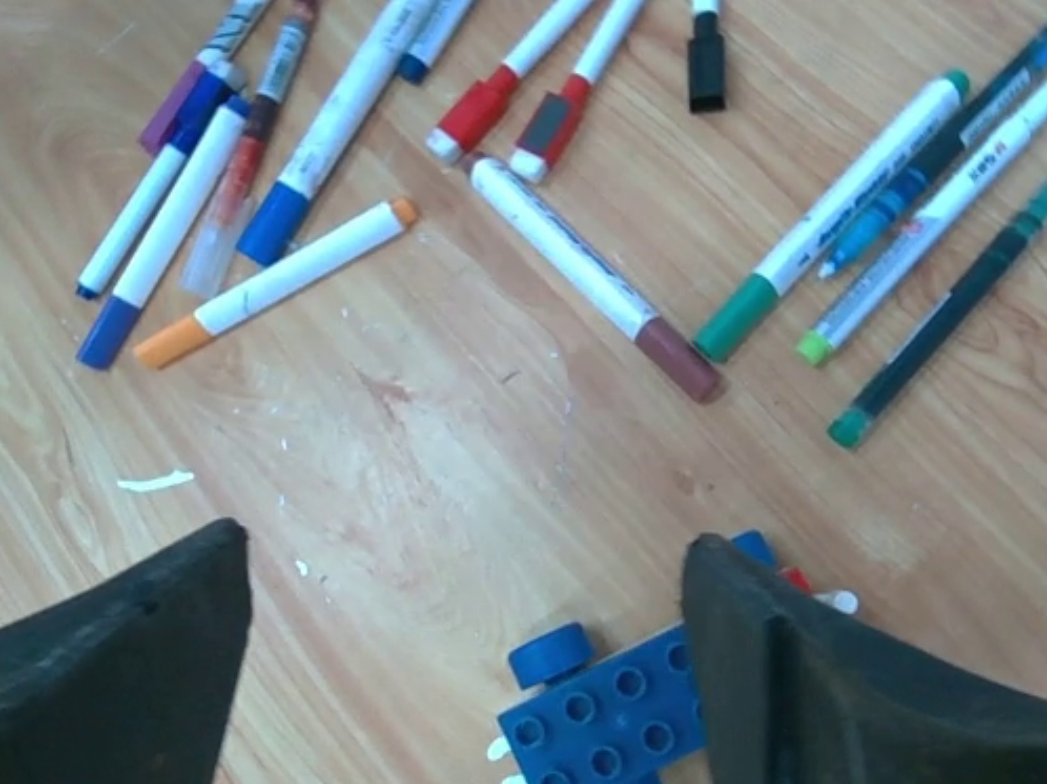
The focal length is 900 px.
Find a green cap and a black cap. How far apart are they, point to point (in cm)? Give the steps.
Green cap: at (753, 299), depth ≈ 29.6 cm
Black cap: at (709, 45), depth ≈ 31.0 cm
Gap across the image ≈ 9.1 cm
Depth gap = 31.0 - 29.6 = 1.4 cm
Straight-line distance = sqrt(gap across the image^2 + depth gap^2) = sqrt(9.1^2 + 1.4^2) = 9.2 cm
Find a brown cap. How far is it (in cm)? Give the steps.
Pixel: (661, 341)
Edges: (645, 325), (713, 394)
Apparent size = sqrt((713 - 645)^2 + (394 - 325)^2) = 97 px
Actual size ≈ 3.2 cm
Distance = focal length * actual size / apparent size = 900 * 3.2 / 97 = 29.7 cm
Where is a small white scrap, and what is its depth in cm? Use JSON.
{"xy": [177, 478], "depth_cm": 34.9}
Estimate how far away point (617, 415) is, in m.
0.311
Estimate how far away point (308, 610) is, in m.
0.328
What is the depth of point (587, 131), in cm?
32.8
